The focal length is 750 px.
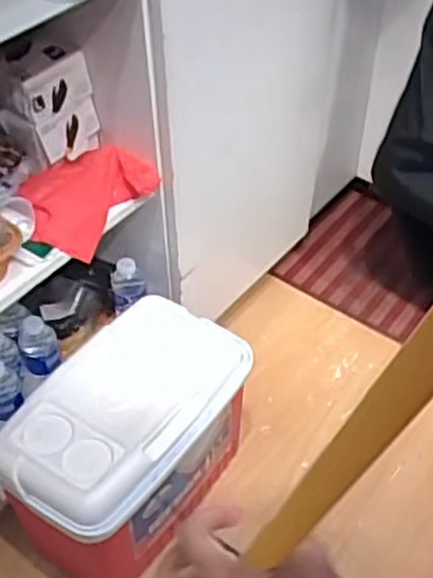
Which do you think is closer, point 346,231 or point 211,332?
point 211,332

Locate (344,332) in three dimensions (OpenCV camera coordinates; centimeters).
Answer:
(28.1, 9.6, 162.3)

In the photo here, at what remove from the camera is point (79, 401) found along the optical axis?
112.1cm

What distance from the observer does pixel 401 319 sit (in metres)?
1.65

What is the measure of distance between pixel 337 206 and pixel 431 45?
714mm

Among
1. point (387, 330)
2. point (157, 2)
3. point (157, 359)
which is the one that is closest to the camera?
point (157, 2)

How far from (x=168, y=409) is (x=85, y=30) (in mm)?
539

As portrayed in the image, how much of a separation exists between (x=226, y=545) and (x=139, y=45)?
2.685 ft

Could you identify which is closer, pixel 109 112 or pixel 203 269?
pixel 109 112

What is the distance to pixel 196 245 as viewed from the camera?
5.441ft

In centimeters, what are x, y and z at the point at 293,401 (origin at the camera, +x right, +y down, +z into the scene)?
(15.9, 23.3, 152.9)

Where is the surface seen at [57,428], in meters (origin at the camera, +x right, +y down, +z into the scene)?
(-0.228, 0.203, 1.095)

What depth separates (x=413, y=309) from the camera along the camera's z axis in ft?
5.42

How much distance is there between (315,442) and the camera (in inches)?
57.40

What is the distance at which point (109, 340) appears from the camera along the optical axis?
3.928ft

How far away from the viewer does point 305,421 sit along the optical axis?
1487 millimetres

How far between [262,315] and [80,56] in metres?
0.75

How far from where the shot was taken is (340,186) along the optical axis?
1842mm

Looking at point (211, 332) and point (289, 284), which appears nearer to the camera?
point (211, 332)

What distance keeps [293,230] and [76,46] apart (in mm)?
830

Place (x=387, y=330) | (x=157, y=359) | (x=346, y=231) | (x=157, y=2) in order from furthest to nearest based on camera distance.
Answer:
1. (x=346, y=231)
2. (x=387, y=330)
3. (x=157, y=359)
4. (x=157, y=2)

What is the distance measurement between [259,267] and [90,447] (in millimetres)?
832

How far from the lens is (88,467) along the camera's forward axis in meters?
1.04
